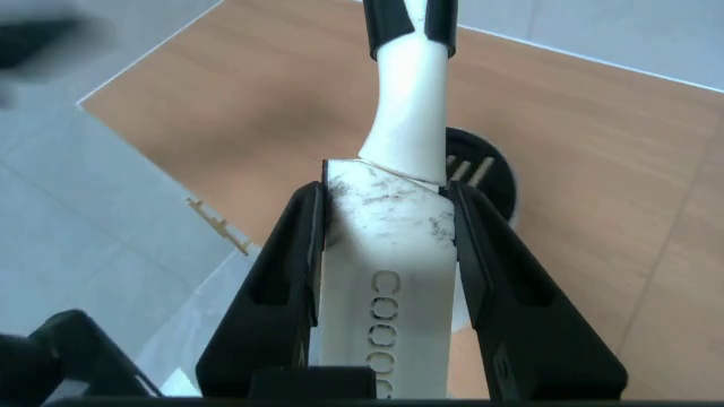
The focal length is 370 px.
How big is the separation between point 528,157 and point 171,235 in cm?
111.8

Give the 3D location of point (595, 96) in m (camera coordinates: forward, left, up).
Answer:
(0.630, -0.405, 0.183)

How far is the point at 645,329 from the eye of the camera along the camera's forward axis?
16.44 inches

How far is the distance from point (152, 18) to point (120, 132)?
11.70 inches

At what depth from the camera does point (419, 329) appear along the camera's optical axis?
0.137m

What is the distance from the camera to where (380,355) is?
0.139m

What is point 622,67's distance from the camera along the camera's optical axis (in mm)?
613

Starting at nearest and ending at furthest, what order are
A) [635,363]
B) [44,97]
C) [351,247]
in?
1. [351,247]
2. [635,363]
3. [44,97]

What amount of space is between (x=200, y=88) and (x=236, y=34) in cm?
22.6

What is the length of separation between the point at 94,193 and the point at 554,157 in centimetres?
110.1

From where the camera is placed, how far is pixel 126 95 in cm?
92.0

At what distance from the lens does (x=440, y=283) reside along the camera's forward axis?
13.6 cm

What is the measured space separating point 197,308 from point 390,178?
1.532m

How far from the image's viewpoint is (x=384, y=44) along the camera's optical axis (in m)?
0.145

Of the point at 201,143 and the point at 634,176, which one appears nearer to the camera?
the point at 634,176

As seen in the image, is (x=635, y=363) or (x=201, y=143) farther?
(x=201, y=143)

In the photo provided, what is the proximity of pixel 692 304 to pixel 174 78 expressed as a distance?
1.078 meters

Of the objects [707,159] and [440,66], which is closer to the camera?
[440,66]

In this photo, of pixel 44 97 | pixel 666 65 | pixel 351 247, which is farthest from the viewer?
pixel 44 97

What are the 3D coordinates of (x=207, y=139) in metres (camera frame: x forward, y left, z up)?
(0.756, 0.315, 0.129)

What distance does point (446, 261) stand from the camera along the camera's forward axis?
0.445 ft

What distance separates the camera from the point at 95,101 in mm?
881

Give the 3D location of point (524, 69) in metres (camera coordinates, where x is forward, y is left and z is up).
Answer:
(0.703, -0.313, 0.255)
